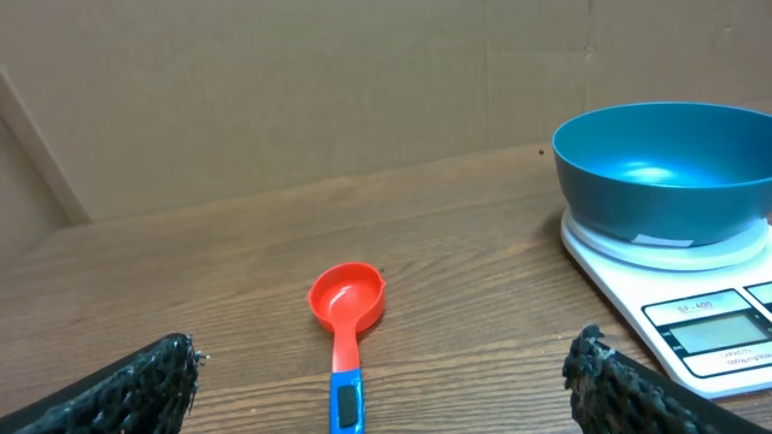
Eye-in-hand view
Should the gripper translate right or left in the image frame to increase separation from the white scale seen at <690, 293>? -> Left
In the camera view, which way is the scoop seen at <346, 289> from the TARE button seen at <749, 356>: left or right? -> Left
If the robot picked up the scoop seen at <346, 289> and set it down at the TARE button seen at <749, 356>, would the object move farther from the camera or closer to the camera? -> Closer
To get to the TARE button seen at <749, 356>, what vertical direction in the photo does the scoop seen at <346, 289> need to move in? -> Down
